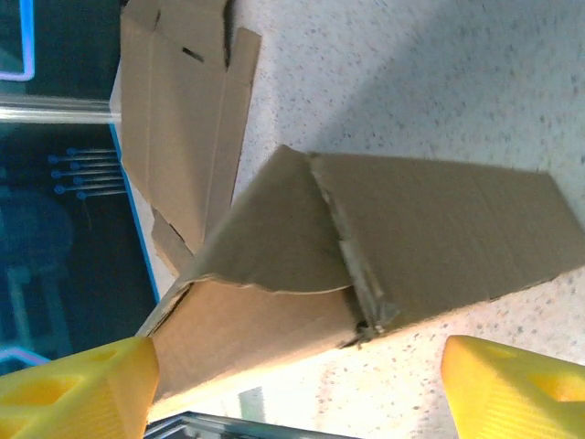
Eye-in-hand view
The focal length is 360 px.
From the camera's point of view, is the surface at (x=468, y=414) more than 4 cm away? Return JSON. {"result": true}
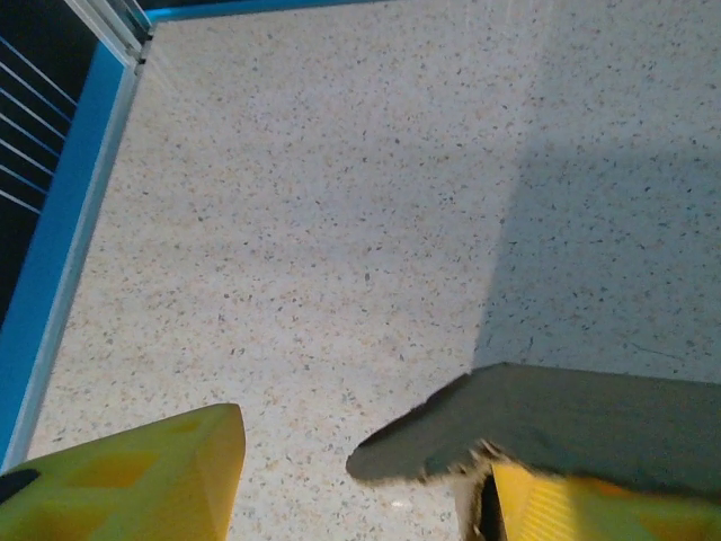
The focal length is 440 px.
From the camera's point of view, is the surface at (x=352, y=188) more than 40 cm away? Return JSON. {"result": false}
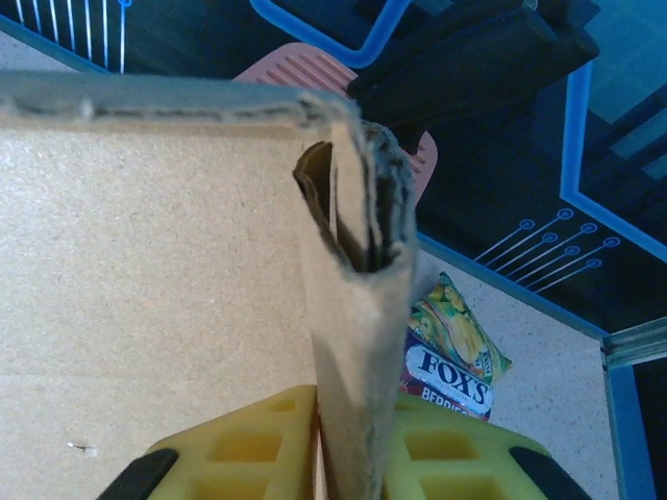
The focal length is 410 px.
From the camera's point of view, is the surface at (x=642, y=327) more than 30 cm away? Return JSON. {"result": true}
